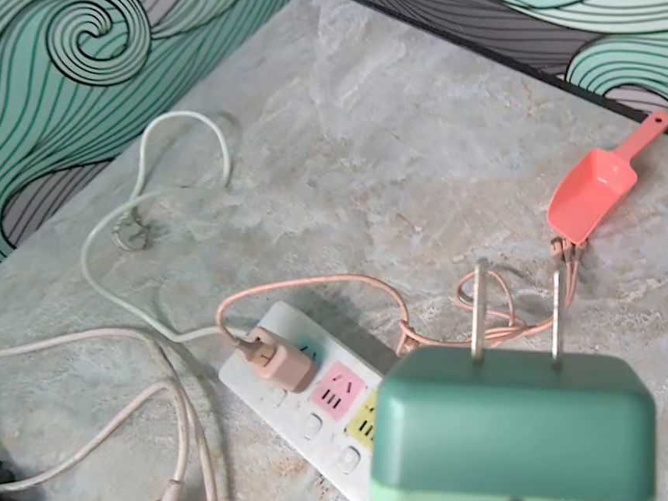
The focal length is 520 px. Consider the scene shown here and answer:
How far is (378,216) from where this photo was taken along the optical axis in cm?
54.5

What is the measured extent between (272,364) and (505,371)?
357mm

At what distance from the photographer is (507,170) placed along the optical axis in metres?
0.51

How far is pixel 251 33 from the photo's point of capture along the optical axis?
0.83m

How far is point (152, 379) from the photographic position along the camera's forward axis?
0.56 meters

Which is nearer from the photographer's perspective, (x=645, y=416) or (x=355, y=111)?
(x=645, y=416)

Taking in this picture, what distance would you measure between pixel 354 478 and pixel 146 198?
16.29 inches

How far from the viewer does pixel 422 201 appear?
53.0 cm

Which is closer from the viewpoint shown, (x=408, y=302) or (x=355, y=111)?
(x=408, y=302)

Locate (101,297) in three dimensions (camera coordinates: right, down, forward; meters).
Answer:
(-0.219, 0.043, 0.640)

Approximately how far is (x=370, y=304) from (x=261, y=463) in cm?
14.8

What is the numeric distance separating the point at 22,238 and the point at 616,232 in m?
0.70

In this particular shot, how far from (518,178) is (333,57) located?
308 millimetres

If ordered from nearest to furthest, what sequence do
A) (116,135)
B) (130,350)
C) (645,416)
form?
(645,416) < (130,350) < (116,135)

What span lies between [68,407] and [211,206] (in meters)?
0.21

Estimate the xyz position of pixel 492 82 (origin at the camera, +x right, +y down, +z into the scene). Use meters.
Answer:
(0.176, -0.179, 0.566)

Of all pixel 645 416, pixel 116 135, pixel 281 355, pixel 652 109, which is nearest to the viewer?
pixel 645 416

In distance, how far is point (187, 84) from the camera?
0.81 metres

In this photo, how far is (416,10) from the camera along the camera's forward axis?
0.67 meters

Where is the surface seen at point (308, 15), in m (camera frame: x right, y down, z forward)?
(-0.027, -0.298, 0.748)

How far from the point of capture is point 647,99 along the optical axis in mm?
474

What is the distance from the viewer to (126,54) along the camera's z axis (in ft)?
2.46

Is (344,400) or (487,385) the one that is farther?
(344,400)
